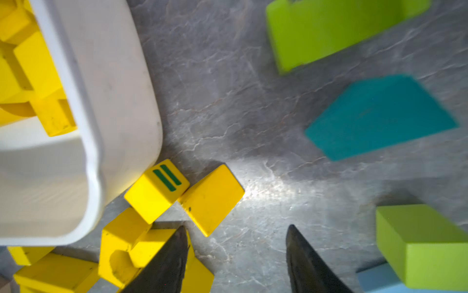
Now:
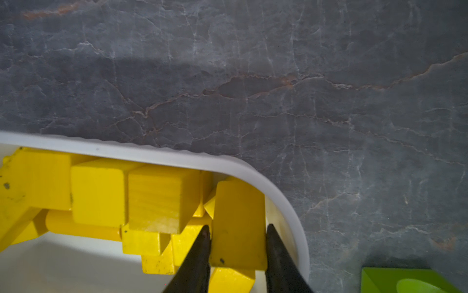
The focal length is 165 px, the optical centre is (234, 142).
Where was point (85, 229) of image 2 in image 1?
out of view
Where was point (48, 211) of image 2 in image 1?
out of view
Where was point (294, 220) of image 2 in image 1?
moved
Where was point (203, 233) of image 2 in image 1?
on the gripper
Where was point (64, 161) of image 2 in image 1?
out of view
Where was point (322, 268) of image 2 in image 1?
[219, 57]
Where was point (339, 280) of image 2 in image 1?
[245, 64]
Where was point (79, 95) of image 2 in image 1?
out of view
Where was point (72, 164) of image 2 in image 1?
out of view
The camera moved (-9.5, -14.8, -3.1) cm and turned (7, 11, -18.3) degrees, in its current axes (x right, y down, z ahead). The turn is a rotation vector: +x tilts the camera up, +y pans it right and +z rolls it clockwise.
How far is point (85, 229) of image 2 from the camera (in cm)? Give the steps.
In image 1: out of view, so can't triangulate
Depth by eye ~ 12.4 cm
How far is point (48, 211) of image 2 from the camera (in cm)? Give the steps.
In image 1: out of view, so can't triangulate
Depth by eye ~ 12.5 cm
